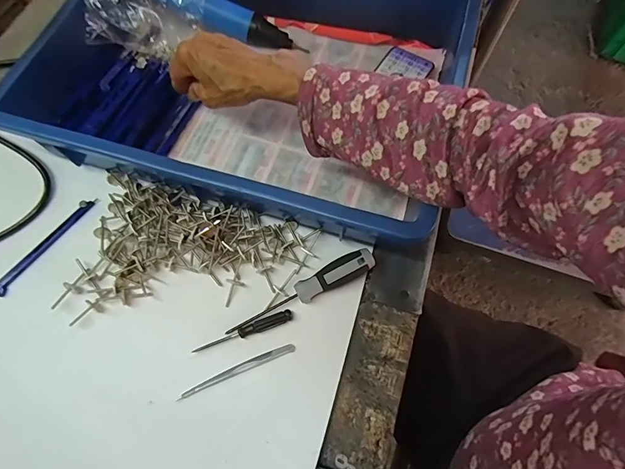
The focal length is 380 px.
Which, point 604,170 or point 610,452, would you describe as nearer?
point 610,452

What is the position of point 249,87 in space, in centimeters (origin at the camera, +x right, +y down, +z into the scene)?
(-5.6, -12.8, 32.9)

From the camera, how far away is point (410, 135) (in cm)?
28.0

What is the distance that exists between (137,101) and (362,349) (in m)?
0.340

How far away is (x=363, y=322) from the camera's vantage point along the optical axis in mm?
346

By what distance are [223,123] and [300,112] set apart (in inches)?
5.68

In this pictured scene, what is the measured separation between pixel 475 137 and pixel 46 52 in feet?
1.424

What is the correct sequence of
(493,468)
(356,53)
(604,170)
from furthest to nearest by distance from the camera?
(356,53), (493,468), (604,170)

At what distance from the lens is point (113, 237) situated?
14.84 inches

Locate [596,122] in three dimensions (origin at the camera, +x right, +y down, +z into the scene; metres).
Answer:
(0.146, -0.058, 0.200)

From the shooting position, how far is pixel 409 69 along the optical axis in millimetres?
422

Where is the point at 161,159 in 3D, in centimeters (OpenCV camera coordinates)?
(-13.0, -6.4, 32.0)

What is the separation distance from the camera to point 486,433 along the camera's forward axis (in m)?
0.300

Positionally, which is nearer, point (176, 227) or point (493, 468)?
point (493, 468)

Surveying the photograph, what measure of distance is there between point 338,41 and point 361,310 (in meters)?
0.324

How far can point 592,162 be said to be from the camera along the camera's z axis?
201 mm

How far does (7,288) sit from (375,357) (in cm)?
35.8

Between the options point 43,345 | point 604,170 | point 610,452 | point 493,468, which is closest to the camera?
point 610,452

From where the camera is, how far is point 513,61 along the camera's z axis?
147.0cm

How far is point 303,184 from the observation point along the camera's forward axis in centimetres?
39.2

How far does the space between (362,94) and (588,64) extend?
153.0 cm

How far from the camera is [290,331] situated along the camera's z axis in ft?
1.113
